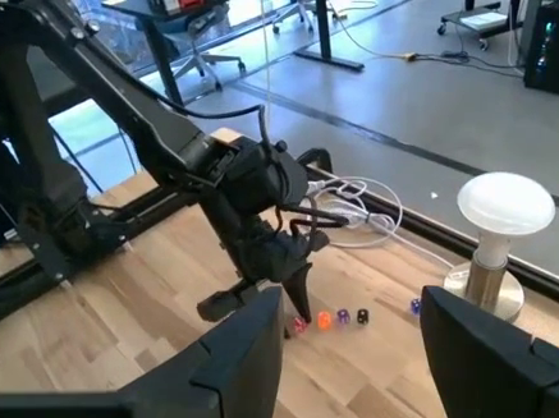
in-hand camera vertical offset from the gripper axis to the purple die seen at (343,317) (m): 0.24 down
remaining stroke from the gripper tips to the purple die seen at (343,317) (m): 0.37
